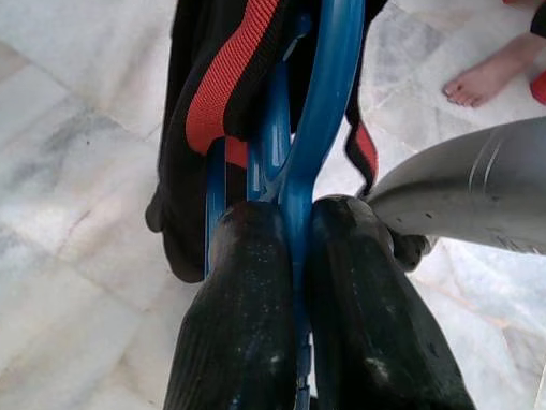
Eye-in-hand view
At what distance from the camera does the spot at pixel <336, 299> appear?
Approx. 67 mm
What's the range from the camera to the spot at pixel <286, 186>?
Approx. 96 mm
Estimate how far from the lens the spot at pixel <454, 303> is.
Approx. 903 mm
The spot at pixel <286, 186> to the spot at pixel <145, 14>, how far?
Approx. 975 mm
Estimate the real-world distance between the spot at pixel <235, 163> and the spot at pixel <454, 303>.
Approx. 867 mm
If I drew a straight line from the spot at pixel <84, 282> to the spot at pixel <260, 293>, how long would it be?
Approx. 799 mm
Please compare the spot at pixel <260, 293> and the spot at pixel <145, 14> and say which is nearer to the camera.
The spot at pixel <260, 293>
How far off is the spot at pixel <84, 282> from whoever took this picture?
Approx. 776 mm
